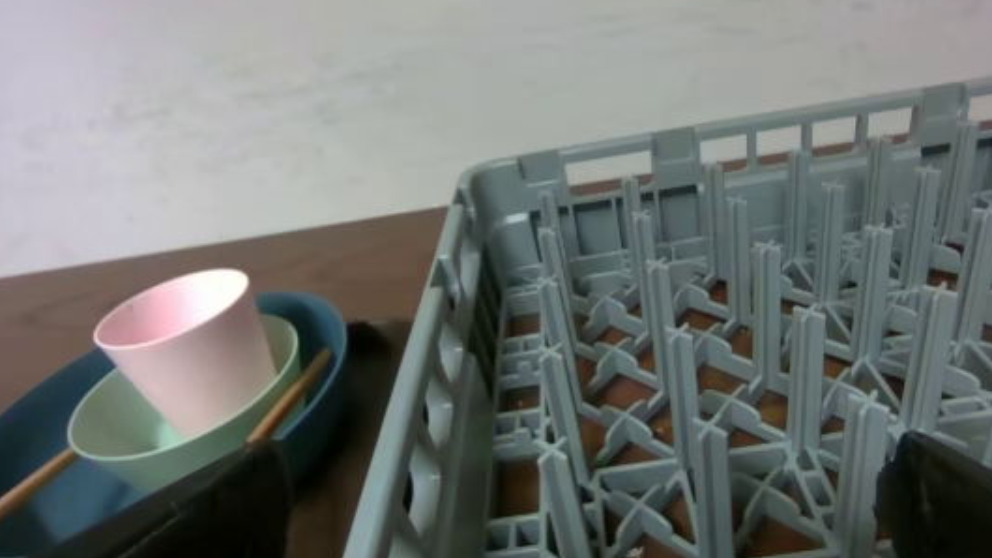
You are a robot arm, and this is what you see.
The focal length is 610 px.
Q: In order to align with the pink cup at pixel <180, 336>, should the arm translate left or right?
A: left
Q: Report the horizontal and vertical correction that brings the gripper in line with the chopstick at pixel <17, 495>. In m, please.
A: 0.264 left, 0.145 down
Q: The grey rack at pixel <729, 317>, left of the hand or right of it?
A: right
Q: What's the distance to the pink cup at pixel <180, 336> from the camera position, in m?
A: 0.303
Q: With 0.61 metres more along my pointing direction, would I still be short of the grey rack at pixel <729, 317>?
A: Nope.
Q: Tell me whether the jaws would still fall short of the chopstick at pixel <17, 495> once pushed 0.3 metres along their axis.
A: Nope.
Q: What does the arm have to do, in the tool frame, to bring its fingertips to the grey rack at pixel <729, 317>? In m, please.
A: 0.094 right, 0.116 down, 0.263 forward
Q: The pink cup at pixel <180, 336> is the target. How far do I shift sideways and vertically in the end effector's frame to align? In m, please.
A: 0.200 left, 0.086 down
